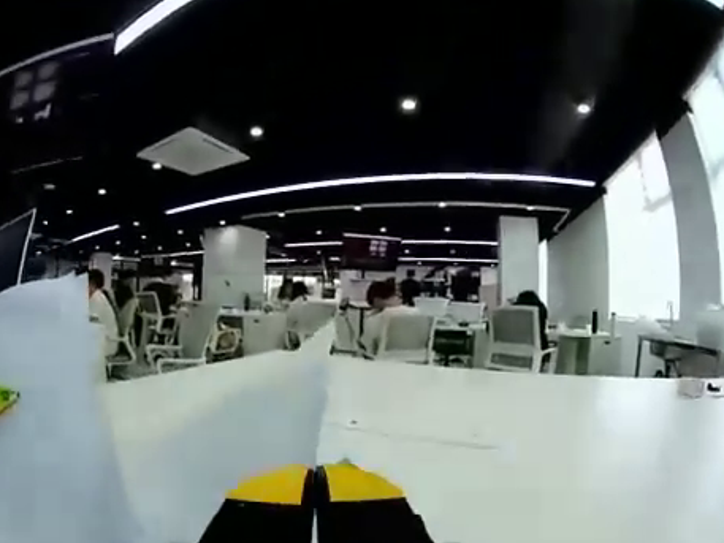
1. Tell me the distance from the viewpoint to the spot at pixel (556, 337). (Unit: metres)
2.86 meters.
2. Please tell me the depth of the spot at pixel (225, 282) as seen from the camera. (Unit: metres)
4.57 meters.
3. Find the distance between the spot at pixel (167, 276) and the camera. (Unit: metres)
4.34 meters.
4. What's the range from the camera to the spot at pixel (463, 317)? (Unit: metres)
3.60 meters.
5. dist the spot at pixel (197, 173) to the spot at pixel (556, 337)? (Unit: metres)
4.37 meters.
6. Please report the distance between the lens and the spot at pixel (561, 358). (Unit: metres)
2.99 meters.
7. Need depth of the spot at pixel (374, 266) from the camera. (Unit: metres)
3.25 meters.
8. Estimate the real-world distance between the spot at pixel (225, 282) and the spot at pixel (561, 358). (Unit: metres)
4.46 meters.
